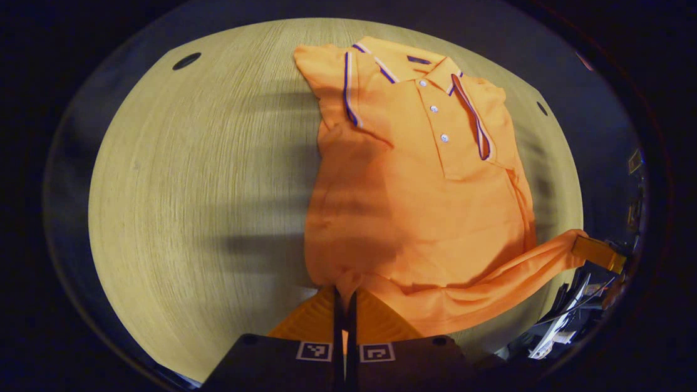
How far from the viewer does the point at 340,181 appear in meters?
0.176

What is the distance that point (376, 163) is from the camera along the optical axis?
0.183 m

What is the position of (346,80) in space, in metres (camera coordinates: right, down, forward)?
(-0.002, -0.149, 0.193)

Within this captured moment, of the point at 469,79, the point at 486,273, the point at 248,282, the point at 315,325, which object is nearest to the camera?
the point at 315,325

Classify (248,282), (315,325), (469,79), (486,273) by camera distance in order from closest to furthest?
(315,325) < (248,282) < (486,273) < (469,79)

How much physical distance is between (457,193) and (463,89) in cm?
18.5

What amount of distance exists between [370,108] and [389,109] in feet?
0.073

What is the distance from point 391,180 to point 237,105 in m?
0.188

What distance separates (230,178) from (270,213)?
5.3cm

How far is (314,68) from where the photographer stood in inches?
7.61

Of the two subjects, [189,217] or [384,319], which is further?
[189,217]

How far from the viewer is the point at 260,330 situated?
0.451 ft

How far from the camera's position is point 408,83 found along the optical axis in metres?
0.211

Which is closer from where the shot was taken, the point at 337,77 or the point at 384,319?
the point at 384,319

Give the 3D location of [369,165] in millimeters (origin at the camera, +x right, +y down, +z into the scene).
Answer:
(20, -32, 182)

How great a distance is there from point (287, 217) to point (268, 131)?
9.9 centimetres

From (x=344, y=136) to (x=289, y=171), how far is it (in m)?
0.064

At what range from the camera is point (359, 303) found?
0.106m

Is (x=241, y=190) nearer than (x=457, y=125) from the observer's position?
Yes

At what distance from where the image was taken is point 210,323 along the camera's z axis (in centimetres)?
12.6

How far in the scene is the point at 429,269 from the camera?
172 millimetres

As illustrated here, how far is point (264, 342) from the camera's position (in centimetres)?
5.5

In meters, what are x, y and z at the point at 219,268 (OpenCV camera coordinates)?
(-0.118, 0.073, 0.143)
